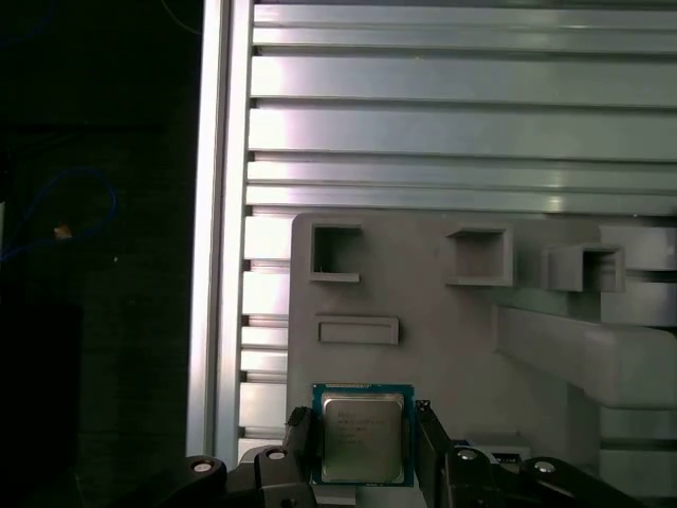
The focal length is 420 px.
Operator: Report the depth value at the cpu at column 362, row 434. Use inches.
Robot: 5.6 in
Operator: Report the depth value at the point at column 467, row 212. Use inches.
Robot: 11.9 in
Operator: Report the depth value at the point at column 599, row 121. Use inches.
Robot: 11.9 in
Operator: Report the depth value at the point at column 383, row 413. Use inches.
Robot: 5.7 in
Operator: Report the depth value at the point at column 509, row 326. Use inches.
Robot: 10.4 in
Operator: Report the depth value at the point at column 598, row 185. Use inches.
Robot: 11.8 in
